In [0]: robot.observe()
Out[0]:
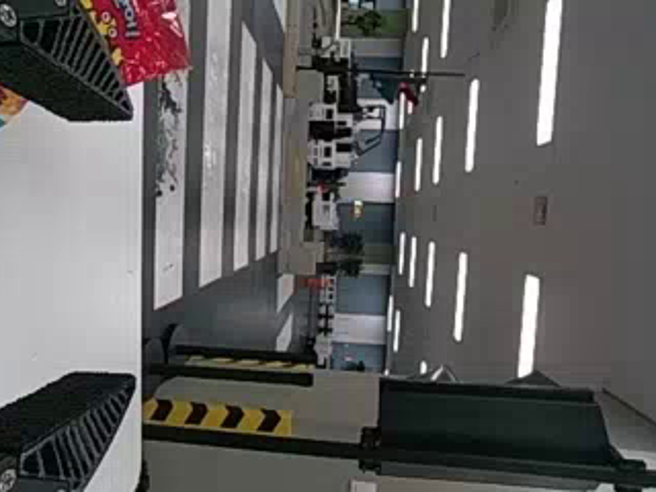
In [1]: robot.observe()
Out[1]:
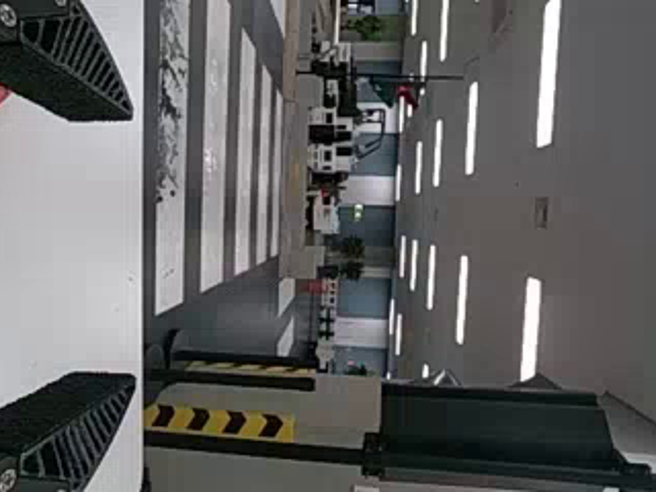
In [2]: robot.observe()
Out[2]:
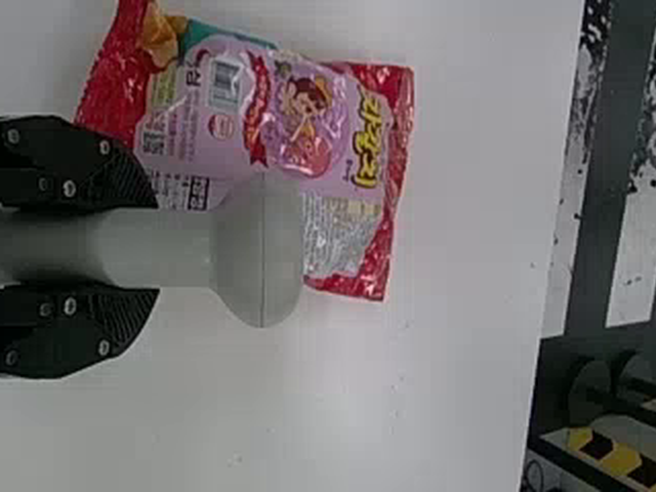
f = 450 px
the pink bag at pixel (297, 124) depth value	0.27 meters.
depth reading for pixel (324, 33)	0.34 meters.
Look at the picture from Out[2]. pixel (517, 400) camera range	0.54 meters.
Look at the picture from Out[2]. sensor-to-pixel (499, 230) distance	0.48 meters.
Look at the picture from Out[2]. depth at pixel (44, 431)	0.28 meters.
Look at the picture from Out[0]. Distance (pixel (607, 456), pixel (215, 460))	1.73 meters.
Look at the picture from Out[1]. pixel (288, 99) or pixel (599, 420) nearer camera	Pixel (599, 420).
